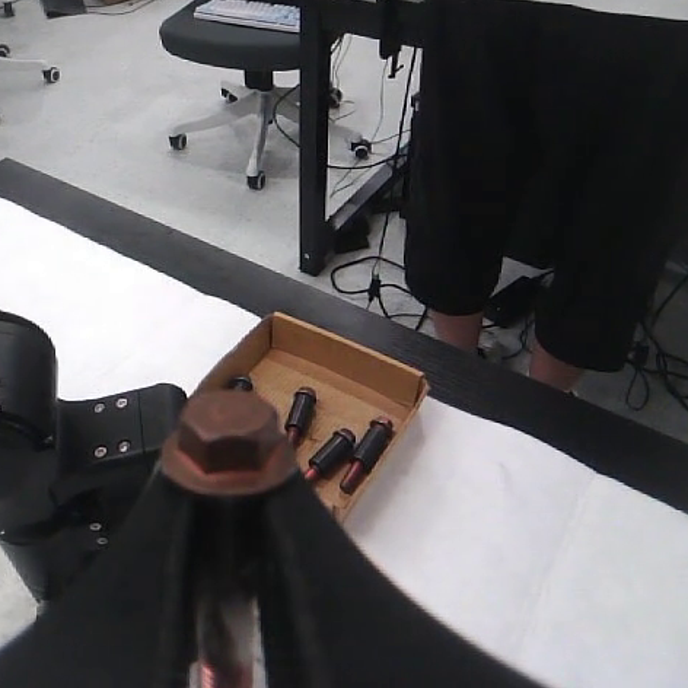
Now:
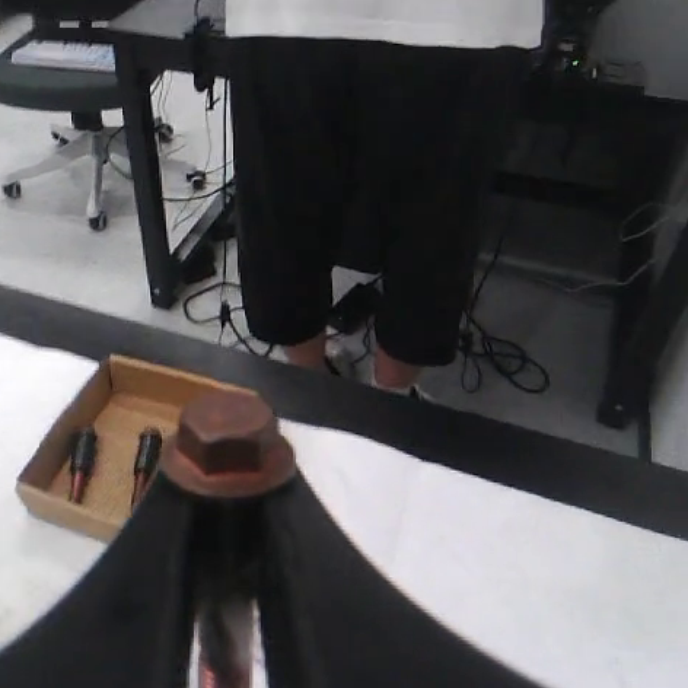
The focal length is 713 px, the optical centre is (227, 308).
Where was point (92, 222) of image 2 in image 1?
[250, 180]
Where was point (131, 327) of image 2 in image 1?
[295, 286]
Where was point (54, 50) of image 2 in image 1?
[236, 7]
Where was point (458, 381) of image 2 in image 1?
[622, 395]
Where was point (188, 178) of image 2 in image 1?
[352, 147]
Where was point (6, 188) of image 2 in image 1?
[173, 139]
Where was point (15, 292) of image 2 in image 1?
[185, 238]
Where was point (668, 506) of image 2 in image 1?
out of view
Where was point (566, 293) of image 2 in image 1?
out of view
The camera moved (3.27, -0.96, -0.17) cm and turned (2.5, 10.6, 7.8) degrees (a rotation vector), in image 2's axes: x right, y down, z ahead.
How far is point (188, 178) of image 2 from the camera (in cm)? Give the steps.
Match in image 1: (352, 147)
Lens distortion: small
With the camera's turn undone = (352, 147) rotated by (-2.5, -10.6, -7.8) degrees = (198, 175)
Shift in x = 198 - 188 = 10 px
Pixels from centre = 198 - 227 = -29 px
Depth = (focal length × move right - pixels from centre × move ahead) / shift = (713 × 3.27 - (-29) × (-0.17)) / 10 = (2331.51 - 4.93) / 10 = 2326.58 / 10 = 232.7 cm
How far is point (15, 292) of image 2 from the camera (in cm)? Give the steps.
Match in image 1: (185, 238)
Lens distortion: small
With the camera's turn undone = (185, 238) rotated by (-2.5, -10.6, -7.8) degrees = (43, 283)
Shift in x = 43 - 15 = 28 px
Pixels from centre = 43 - 227 = -184 px
Depth = (focal length × move right - pixels from centre × move ahead) / shift = (713 × 3.27 - (-184) × (-0.17)) / 28 = (2331.51 - 31.28) / 28 = 2300.23 / 28 = 82.2 cm
